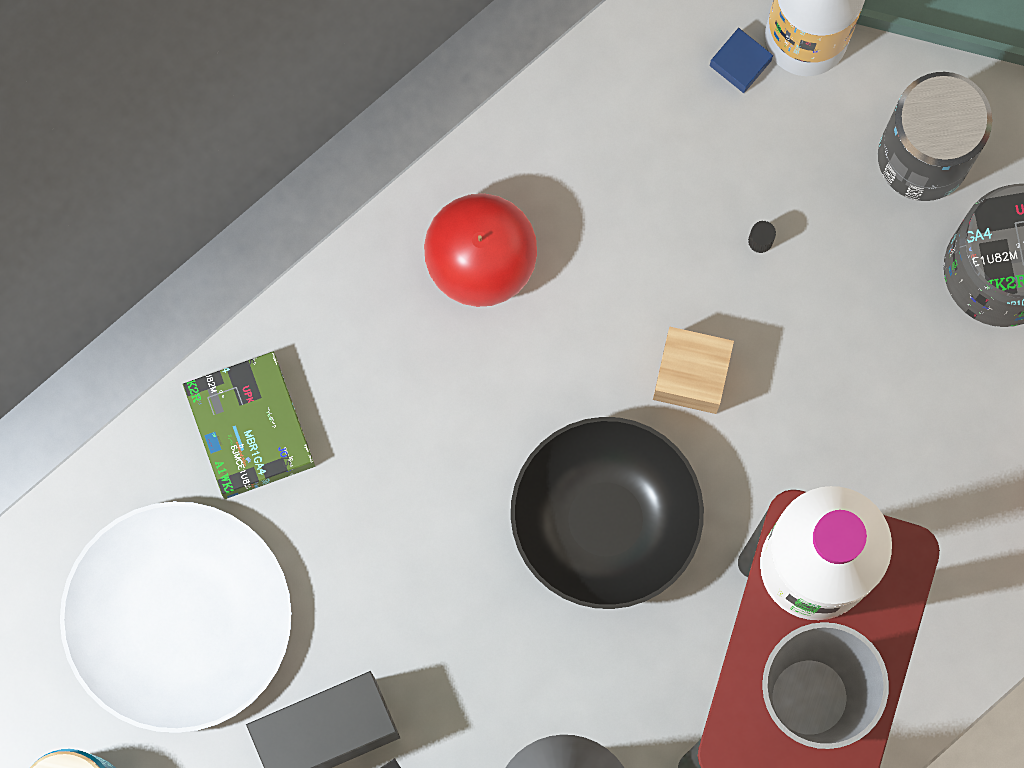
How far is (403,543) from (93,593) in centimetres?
21.8

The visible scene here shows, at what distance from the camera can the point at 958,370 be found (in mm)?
2417

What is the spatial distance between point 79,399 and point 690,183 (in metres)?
0.791

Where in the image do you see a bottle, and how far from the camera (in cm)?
(825, 553), 195.3 cm

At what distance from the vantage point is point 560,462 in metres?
2.391

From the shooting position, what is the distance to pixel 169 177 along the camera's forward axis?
2755 millimetres

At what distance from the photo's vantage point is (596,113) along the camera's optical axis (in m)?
2.446

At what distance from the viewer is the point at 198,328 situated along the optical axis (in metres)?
3.033

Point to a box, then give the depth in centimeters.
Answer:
(248, 425), 238.4 centimeters

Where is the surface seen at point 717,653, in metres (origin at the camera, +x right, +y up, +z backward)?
(0.143, -0.188, -2.387)

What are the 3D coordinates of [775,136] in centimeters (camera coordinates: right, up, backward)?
(18.8, 17.7, -244.4)

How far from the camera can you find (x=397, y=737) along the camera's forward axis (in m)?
2.356

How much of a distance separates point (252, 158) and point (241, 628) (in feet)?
2.081

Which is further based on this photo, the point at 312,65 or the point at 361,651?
the point at 312,65

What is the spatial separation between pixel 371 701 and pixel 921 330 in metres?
0.475

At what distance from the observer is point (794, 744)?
2.096 metres

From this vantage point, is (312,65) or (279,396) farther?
(312,65)

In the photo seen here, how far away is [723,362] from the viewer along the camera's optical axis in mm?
2372

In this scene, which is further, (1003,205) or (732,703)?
(1003,205)
